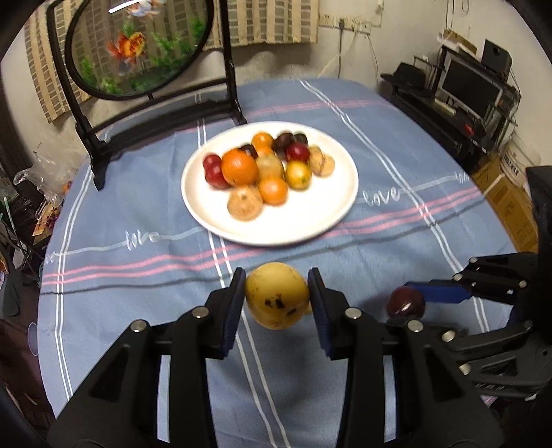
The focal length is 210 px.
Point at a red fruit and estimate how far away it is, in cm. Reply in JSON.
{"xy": [296, 151], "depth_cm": 30.3}
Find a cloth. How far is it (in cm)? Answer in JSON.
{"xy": [129, 254], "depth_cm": 24.2}
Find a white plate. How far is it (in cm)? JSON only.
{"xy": [309, 212], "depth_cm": 27.9}
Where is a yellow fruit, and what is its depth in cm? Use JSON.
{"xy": [276, 291], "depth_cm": 10.0}
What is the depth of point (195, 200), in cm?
27.5
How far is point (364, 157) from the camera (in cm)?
34.3
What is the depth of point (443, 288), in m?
0.114
